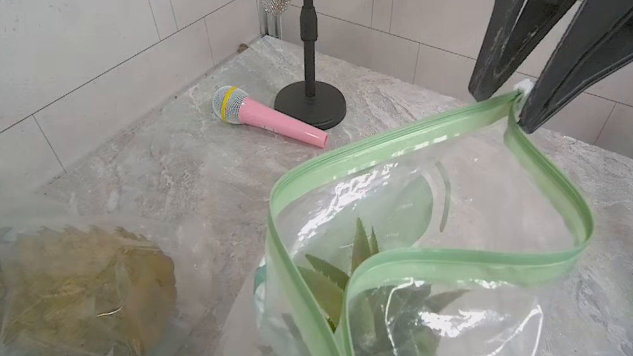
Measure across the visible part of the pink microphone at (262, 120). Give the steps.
Physical size ≈ 15.0 cm
Opposite edges: (214, 95), (309, 144)
Size in the image = √((309 - 214)² + (144 - 95)²) = 107 px
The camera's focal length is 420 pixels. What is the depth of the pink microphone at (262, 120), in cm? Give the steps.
Distance = focal length · physical size / size in the image = 420 · 15.0 / 107 = 58.9 cm
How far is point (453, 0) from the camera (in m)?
0.690
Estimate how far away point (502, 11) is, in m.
0.187
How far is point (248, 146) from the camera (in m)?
0.604
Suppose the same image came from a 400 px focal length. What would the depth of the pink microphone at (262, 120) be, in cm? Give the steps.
Distance = focal length · physical size / size in the image = 400 · 15.0 / 107 = 56.1 cm
